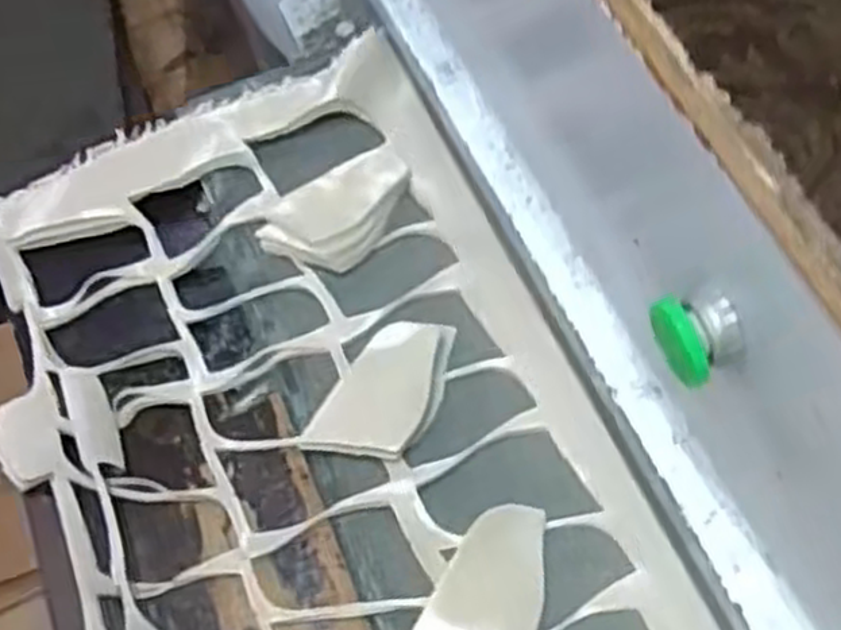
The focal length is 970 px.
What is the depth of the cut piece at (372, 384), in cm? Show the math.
Opposite edges: (303, 445), (453, 329)
True span ≈ 12.3 cm
Span in pixels = sqrt((453 - 303)^2 + (445 - 329)^2) = 190 px
Depth = focal length * true span / span in pixels = 970 * 12.3 / 190 = 62.8 cm
